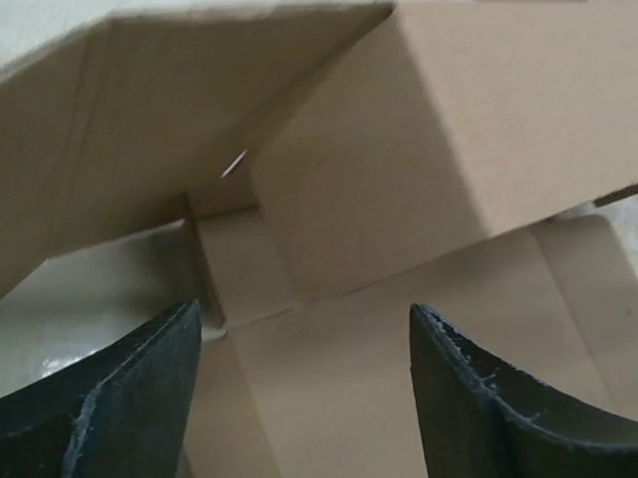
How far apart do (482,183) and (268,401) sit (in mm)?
182

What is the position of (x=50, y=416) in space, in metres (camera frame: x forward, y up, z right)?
(0.076, -0.025, -0.038)

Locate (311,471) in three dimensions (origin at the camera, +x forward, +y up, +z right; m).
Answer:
(0.261, -0.112, -0.004)

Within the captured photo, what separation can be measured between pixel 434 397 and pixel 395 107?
0.065 meters

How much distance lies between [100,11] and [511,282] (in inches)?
12.08

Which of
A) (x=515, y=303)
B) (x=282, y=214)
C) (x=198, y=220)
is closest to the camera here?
(x=282, y=214)

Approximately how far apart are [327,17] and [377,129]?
0.030 m

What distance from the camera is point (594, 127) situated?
0.148m

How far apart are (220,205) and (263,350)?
0.075 m

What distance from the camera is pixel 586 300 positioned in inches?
15.72

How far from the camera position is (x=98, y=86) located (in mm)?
99

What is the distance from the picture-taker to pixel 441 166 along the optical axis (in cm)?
12.0

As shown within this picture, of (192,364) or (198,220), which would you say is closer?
(192,364)

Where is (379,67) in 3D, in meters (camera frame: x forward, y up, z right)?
(0.126, 0.040, 0.014)

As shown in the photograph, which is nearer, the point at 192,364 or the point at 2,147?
the point at 2,147

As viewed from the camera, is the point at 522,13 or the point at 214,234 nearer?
the point at 522,13

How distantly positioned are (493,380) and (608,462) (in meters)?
0.049

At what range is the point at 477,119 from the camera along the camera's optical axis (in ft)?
0.406

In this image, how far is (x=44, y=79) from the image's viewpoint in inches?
3.47

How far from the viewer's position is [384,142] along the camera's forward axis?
5.06 inches

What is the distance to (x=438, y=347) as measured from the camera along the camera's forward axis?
11.0cm

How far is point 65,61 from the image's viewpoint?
3.40 inches

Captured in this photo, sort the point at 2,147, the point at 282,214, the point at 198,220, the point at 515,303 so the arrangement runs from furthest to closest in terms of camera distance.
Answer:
the point at 515,303, the point at 198,220, the point at 282,214, the point at 2,147
